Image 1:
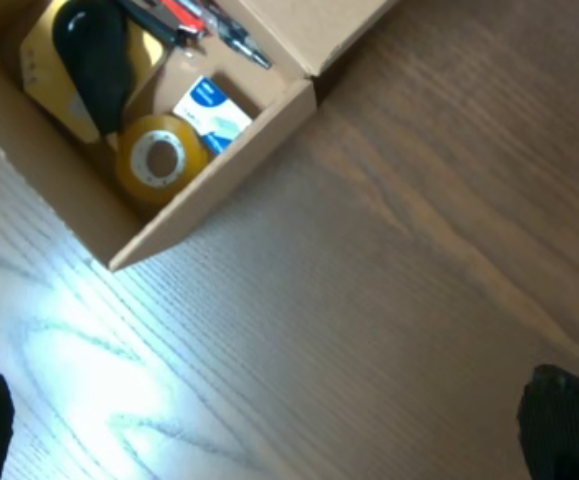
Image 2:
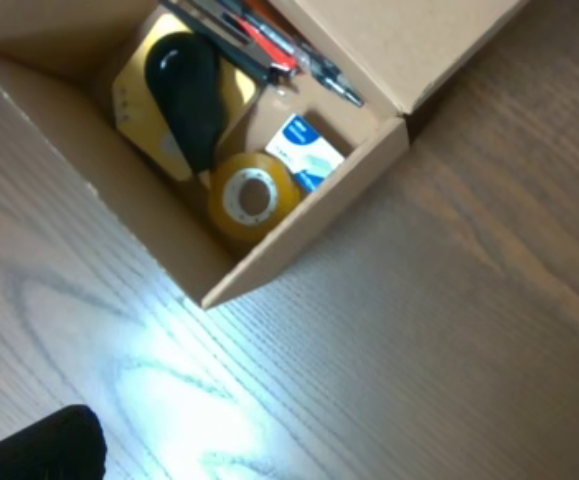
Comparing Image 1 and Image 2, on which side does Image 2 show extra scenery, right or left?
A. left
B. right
A.
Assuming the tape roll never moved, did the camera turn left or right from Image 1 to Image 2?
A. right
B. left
B.
